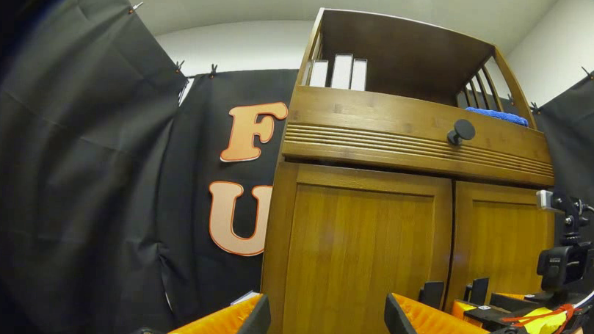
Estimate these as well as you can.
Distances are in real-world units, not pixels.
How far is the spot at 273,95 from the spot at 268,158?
361 mm.
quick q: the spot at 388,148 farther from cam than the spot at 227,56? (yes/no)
No.
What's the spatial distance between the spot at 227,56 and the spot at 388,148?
1485 mm.
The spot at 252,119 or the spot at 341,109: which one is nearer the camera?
The spot at 341,109.
